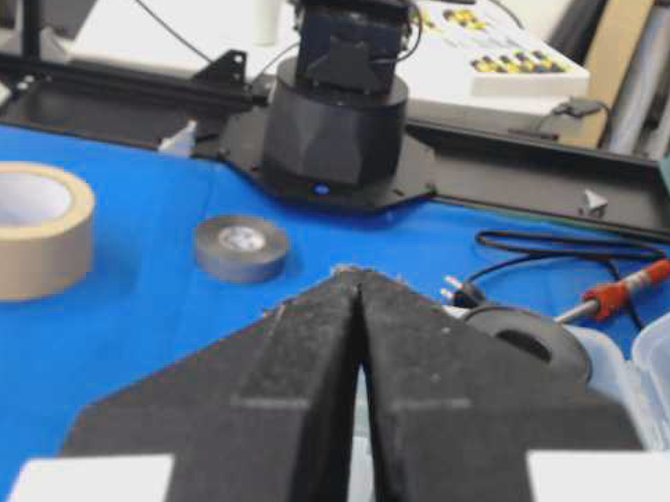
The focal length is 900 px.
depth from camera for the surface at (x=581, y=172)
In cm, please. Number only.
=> 97.2
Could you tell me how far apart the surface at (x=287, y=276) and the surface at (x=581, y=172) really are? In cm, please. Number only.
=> 42.1
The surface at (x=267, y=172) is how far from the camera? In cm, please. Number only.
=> 81.1
